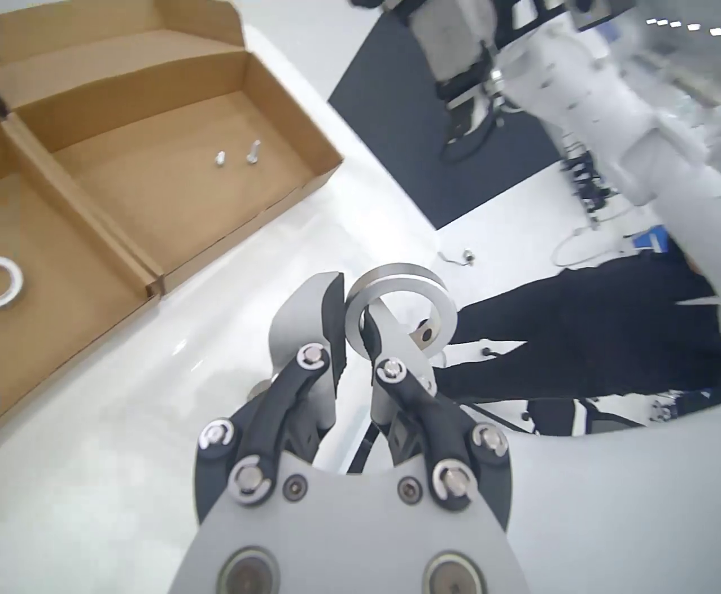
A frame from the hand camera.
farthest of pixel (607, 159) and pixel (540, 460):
pixel (607, 159)
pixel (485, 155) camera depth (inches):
39.3
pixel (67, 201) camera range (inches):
8.4
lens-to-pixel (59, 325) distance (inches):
9.1
